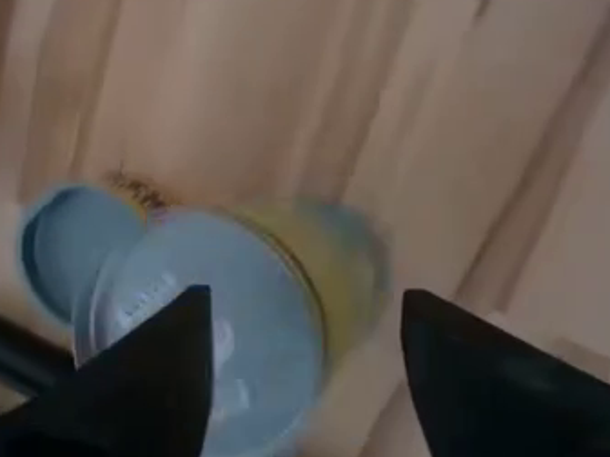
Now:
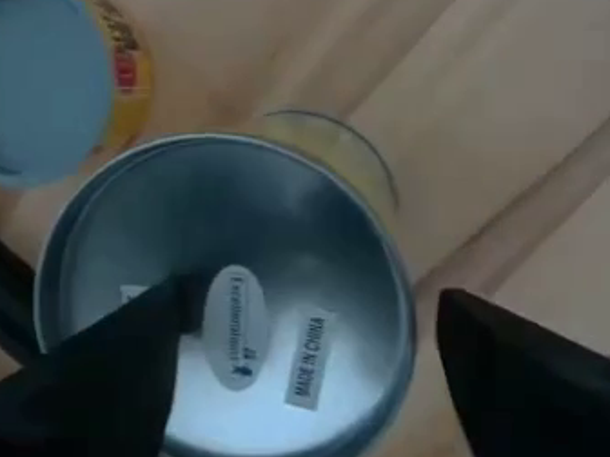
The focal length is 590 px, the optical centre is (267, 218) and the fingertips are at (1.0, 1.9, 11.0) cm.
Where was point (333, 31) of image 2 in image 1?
[305, 139]
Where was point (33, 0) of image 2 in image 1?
[86, 203]
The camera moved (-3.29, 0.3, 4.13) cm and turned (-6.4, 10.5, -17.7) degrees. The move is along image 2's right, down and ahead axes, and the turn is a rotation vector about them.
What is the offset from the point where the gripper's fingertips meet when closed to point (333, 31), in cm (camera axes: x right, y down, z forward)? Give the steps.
Same point in image 1: (305, 139)
Lens distortion: small
With the camera's turn undone = (305, 139) rotated by (6.4, -10.5, 17.7) degrees = (231, 70)
Shift in x = 231 − 333 = -102 px
Pixels from centre = 231 − 267 = -36 px
Depth = (focal length × move right − pixels from centre × move ahead) / shift = (590 × (-3.29) − (-36) × 4.13) / (-102) = (-1941.1 − (-148.68)) / (-102) = -1792.42 / (-102) = 17.6 cm
Right of the camera = (x − centre x) × depth / focal length = (333 − 267) × 17.6 / 590 = 2.0 cm
Down from the camera = (y − centre y) × depth / focal length = (31 − 218) × 17.6 / 590 = -5.6 cm
Offset = (right, down, depth) − fingertips = (2.0, -5.6, 17.6) − (1.0, 1.9, 11.0) = (1.0, -7.5, 6.6) cm
Would closing now pinch that exact spot? no
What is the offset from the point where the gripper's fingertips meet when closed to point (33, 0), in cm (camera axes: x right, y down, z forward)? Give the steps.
Same point in image 1: (86, 203)
Lens distortion: small
With the camera's turn undone = (86, 203) rotated by (6.4, -10.5, 17.7) degrees = (-17, 56)
Shift in y = 56 − 0 = 56 px
Pixels from centre = 56 − 218 = -162 px
Depth = (focal length × move down − pixels from centre × move ahead) / shift = (590 × 0.3 − (-162) × 4.13) / 56 = (177 − (-669.06)) / 56 = 846.06 / 56 = 15.1 cm
Right of the camera = (x − centre x) × depth / focal length = (33 − 267) × 15.1 / 590 = -6.0 cm
Down from the camera = (y − centre y) × depth / focal length = (0 − 218) × 15.1 / 590 = -5.6 cm
Offset = (right, down, depth) − fingertips = (-6.0, -5.6, 15.1) − (1.0, 1.9, 11.0) = (-7.0, -7.5, 4.1) cm
Would closing now pinch that exact spot? no
